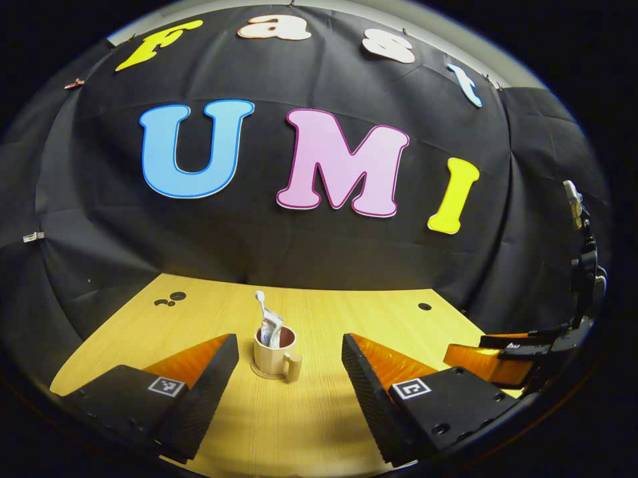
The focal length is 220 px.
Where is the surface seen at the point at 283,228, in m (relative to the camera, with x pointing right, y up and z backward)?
(-0.097, 0.032, -0.576)

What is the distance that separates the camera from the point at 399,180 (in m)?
0.58

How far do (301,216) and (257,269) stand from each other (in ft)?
0.74

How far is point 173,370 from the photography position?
74 mm

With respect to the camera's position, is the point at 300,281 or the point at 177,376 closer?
the point at 177,376

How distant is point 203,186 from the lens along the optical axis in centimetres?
48.0

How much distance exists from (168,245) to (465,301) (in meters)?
1.30

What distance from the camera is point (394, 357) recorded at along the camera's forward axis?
10.8cm

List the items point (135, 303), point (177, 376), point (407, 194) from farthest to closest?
1. point (407, 194)
2. point (135, 303)
3. point (177, 376)

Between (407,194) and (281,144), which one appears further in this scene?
(407,194)

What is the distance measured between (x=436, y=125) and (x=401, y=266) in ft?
1.87

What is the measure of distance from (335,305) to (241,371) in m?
0.38

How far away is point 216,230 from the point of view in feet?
1.78

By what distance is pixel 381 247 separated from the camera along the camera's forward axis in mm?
656

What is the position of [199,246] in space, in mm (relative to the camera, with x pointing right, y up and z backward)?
(-348, -24, -553)

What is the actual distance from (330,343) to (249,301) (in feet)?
0.88

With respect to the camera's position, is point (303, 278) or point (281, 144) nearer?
point (281, 144)

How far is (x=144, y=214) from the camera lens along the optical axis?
0.47 meters

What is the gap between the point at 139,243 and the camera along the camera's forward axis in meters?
0.49

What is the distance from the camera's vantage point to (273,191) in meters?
0.53

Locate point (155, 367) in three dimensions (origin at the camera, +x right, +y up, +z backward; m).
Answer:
(-0.088, -0.082, -0.070)

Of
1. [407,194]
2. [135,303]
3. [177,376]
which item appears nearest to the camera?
[177,376]

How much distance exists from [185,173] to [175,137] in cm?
12.8
